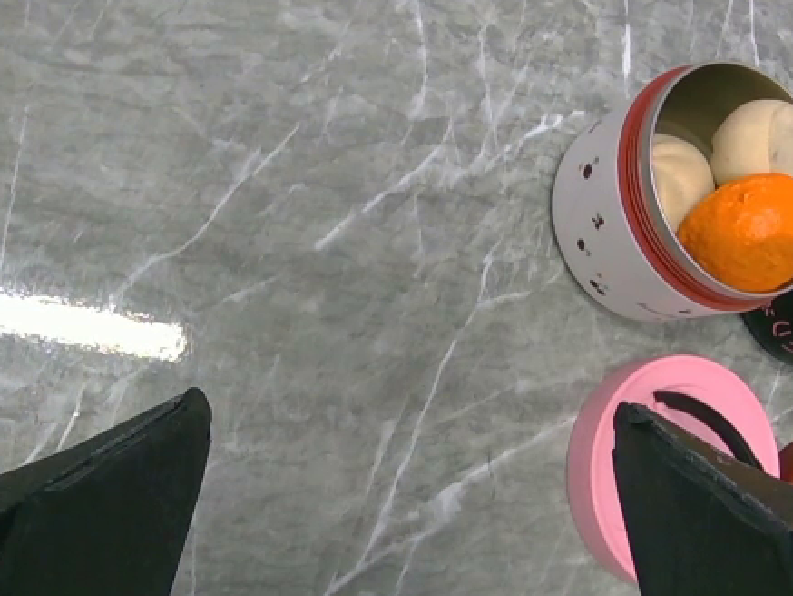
Operator: How far from the tips of my gripper is the orange ball seen at (x=748, y=233)?
A) 0.209 meters
B) 0.871 meters
C) 1.779 meters
D) 0.427 meters
Robot: A
